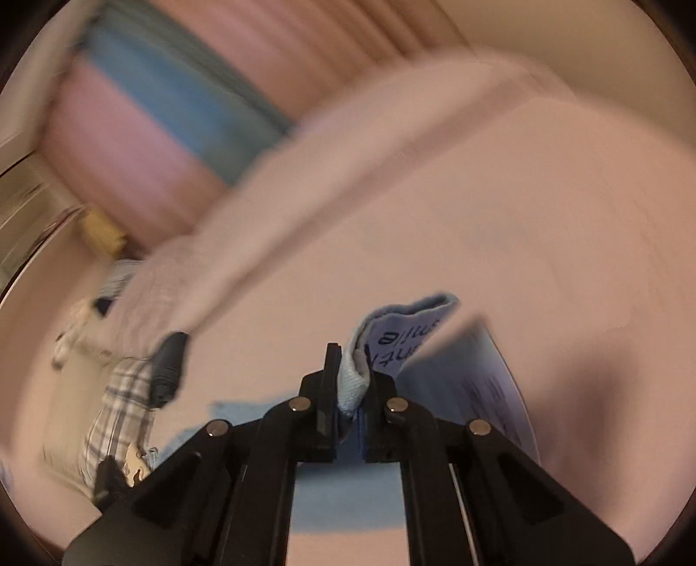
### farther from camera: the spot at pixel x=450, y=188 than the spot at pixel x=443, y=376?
Yes

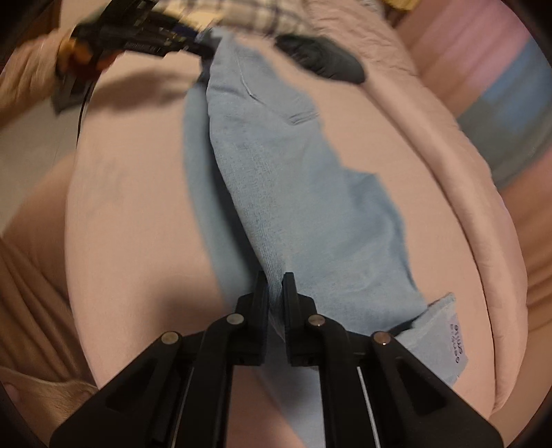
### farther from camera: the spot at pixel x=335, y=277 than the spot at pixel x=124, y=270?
Yes

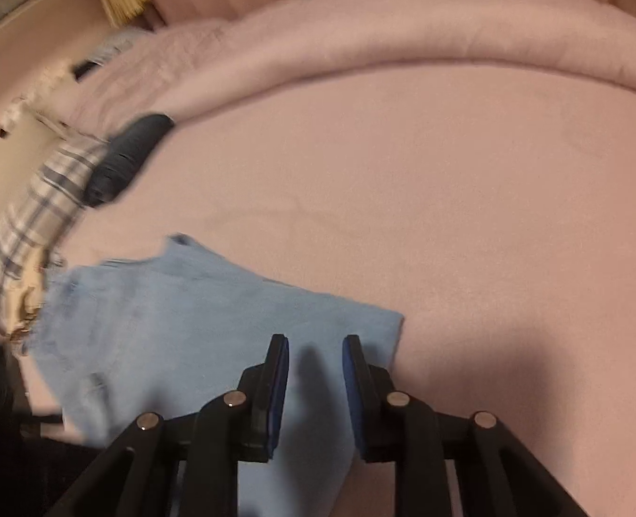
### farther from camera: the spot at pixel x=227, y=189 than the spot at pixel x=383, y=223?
Yes

